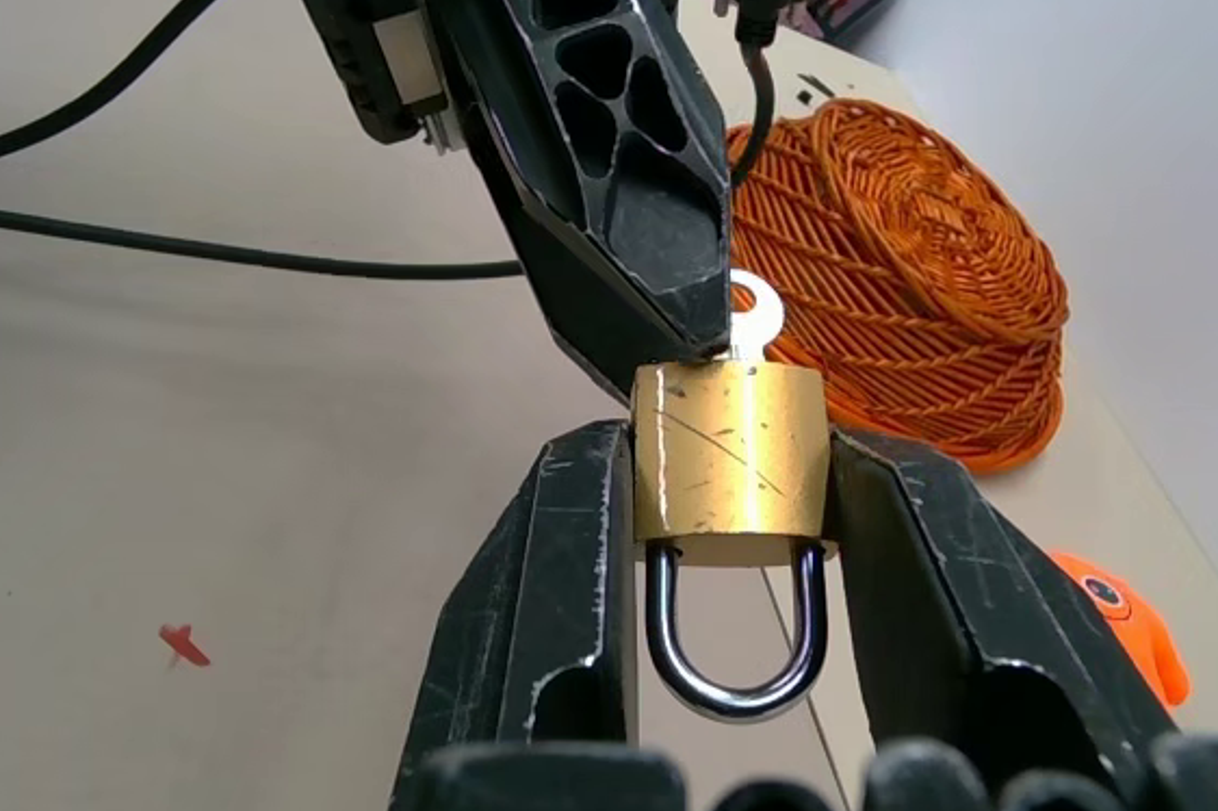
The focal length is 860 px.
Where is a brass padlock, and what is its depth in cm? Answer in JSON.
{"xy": [729, 430], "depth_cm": 10.3}
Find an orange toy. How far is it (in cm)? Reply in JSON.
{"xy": [1143, 632], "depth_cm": 40.7}
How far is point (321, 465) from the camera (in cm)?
28.3
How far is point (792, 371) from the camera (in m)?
0.11
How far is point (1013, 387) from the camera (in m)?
0.48
